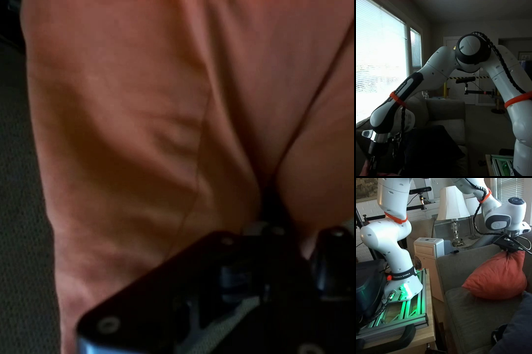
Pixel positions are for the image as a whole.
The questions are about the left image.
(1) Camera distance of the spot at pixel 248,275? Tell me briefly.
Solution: Approximately 4.8 in.
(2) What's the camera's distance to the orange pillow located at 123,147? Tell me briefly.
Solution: The depth is 6.7 in.
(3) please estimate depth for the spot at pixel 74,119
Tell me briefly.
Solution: Around 6.9 in.
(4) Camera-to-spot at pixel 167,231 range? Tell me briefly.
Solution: Close to 6.3 in.
